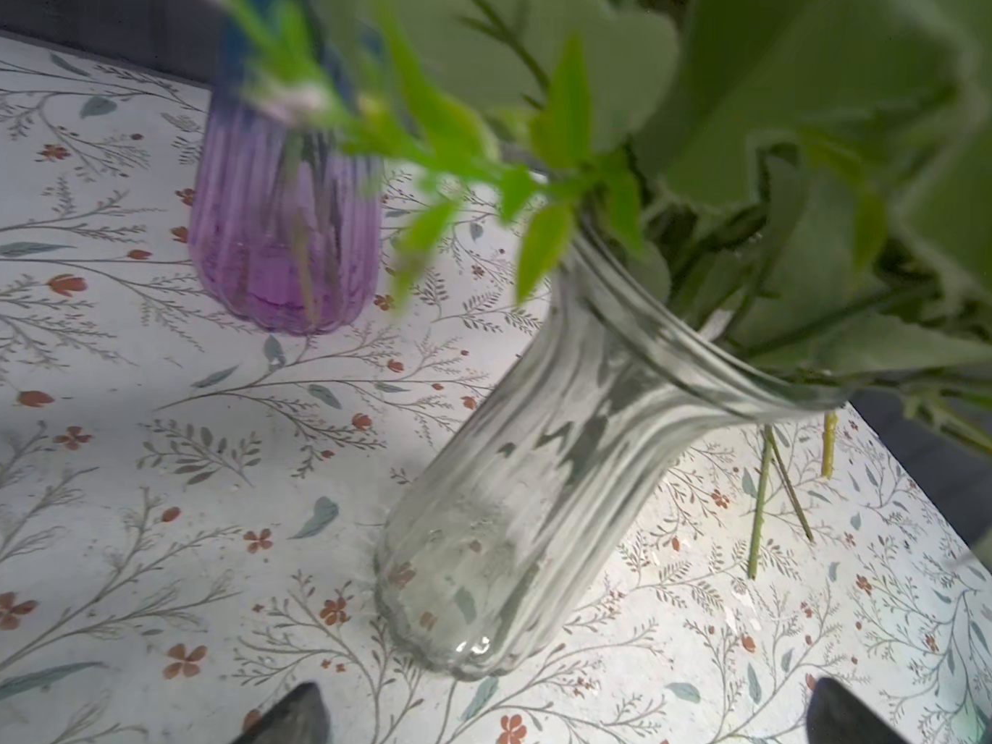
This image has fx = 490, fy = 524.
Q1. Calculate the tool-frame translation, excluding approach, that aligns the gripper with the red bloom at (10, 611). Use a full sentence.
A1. Move the gripper 210 mm to the left and 53 mm down.

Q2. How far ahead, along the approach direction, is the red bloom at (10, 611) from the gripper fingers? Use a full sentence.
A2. The fingertips would come level with the red bloom at (10, 611) after a forward move of 78 mm.

